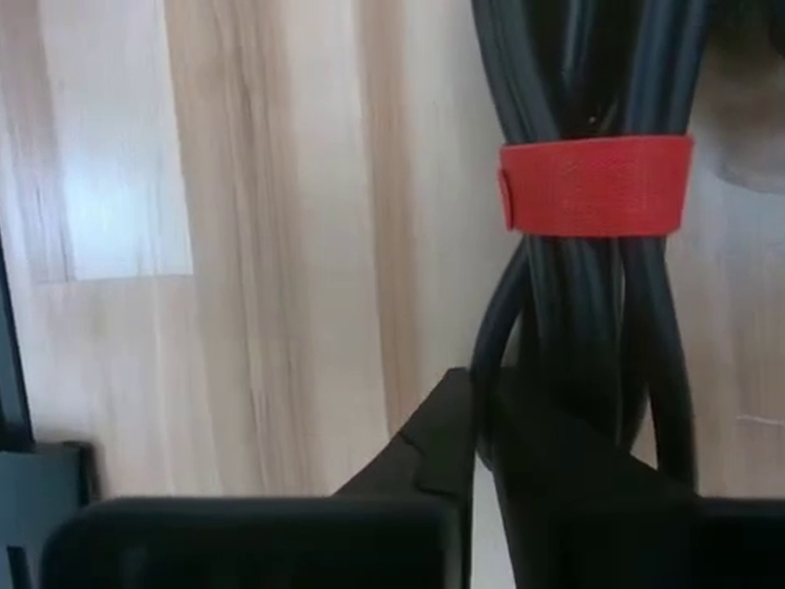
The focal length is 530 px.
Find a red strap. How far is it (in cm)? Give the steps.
Pixel: (596, 184)
Opposite edges: (501, 191), (686, 184)
Apparent span = √((686 − 501)² + (191 − 184)²) = 185 px
Physical span ≈ 2.8 cm
Distance = focal length × physical span / apparent span = 530 × 2.8 / 185 = 8.0 cm
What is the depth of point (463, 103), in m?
0.094
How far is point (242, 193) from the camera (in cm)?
10.6
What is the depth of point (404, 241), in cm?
10.0
